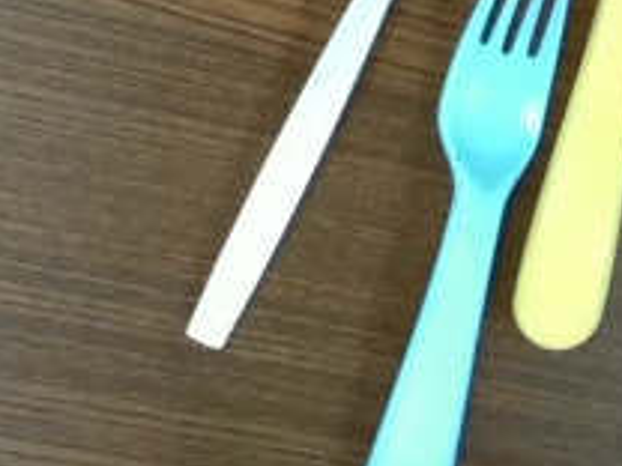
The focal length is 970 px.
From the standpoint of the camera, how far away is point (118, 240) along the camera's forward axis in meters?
0.221

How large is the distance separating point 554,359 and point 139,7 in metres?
0.130

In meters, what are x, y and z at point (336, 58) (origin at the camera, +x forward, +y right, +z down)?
(0.225, 0.006, -0.041)

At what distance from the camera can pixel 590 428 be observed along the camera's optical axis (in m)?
0.245

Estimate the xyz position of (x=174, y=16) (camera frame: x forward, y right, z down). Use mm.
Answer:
(219, -31, -50)

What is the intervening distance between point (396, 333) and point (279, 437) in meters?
0.036

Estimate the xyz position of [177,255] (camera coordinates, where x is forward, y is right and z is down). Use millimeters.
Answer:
(224, -31, 5)

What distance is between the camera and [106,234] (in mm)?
220

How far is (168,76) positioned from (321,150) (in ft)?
0.129

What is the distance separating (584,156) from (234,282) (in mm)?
87

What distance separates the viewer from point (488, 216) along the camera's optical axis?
0.230m

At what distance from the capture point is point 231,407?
229 mm

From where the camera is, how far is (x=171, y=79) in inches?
8.65

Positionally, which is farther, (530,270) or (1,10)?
(530,270)

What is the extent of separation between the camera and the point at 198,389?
0.745ft

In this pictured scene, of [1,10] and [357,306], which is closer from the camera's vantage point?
[1,10]

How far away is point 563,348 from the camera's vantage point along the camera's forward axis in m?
0.236

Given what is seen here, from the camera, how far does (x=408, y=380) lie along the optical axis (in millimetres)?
231

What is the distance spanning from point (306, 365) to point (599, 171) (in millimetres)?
83
